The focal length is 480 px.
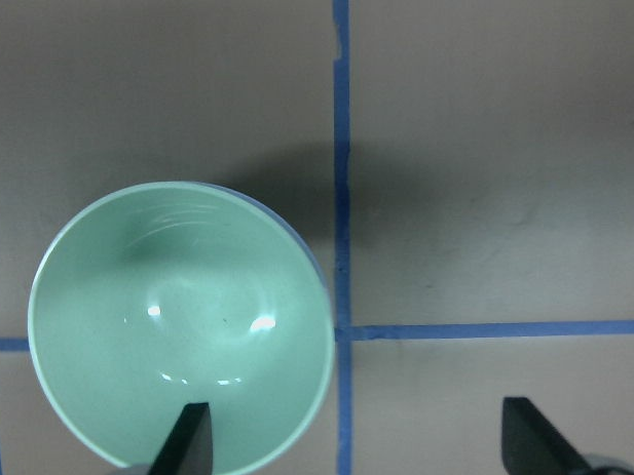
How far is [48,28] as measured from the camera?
0.285 m

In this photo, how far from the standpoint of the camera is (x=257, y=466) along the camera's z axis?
0.234 meters

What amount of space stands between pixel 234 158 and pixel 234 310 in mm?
96

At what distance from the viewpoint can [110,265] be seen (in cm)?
26.6

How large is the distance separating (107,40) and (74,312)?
0.163m

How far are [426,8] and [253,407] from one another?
0.260 metres

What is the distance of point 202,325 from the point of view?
303 mm

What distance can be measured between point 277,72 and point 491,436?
286 millimetres

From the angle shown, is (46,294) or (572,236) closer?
(46,294)

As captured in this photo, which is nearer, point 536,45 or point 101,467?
point 536,45

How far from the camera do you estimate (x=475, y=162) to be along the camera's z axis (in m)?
0.307

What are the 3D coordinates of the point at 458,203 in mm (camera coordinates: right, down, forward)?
(92, -22, 310)

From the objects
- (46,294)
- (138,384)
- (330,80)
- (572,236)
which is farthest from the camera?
(572,236)

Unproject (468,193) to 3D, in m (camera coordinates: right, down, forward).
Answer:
(0.098, -0.029, 0.310)

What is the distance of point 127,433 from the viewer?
0.811ft

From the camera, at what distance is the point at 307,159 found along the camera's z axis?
0.302 m

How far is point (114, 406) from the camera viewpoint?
0.830 feet

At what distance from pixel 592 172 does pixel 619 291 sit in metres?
0.084

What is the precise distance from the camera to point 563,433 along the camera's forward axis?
337 millimetres

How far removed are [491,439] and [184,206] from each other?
26.3 cm

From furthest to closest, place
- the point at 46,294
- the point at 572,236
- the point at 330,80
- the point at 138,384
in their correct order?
1. the point at 572,236
2. the point at 330,80
3. the point at 138,384
4. the point at 46,294

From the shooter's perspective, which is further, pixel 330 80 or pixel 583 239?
pixel 583 239

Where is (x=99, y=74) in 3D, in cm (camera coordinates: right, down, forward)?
(-13.2, -9.9, 29.0)
